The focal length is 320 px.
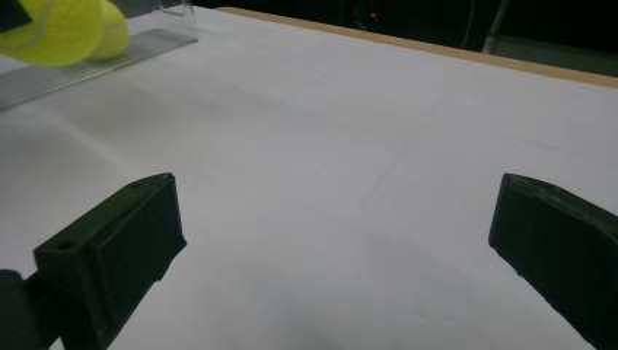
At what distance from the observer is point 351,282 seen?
15.4cm

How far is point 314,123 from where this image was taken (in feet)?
0.868

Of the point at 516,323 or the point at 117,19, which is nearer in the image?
the point at 516,323

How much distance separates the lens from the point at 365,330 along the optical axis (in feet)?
0.446

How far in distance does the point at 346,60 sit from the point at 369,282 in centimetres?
28.8

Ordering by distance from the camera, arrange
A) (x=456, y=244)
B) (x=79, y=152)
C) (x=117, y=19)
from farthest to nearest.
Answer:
(x=117, y=19)
(x=79, y=152)
(x=456, y=244)

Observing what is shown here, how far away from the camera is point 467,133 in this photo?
25.3 cm

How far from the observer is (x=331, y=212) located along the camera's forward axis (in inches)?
7.42

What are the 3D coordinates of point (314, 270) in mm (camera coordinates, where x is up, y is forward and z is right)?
(-48, 158, 3)

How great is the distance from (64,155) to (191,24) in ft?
0.855

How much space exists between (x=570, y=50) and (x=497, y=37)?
25.9 centimetres

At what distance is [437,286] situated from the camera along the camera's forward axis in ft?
0.496

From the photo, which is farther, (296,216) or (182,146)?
(182,146)

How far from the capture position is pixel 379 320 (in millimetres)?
139

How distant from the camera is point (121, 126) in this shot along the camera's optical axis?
10.32 inches

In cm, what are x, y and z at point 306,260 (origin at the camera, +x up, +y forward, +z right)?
(-4.4, 16.3, -0.1)

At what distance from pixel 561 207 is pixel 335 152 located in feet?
0.551

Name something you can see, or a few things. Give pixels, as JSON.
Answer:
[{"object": "held ball", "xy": [56, 28]}]
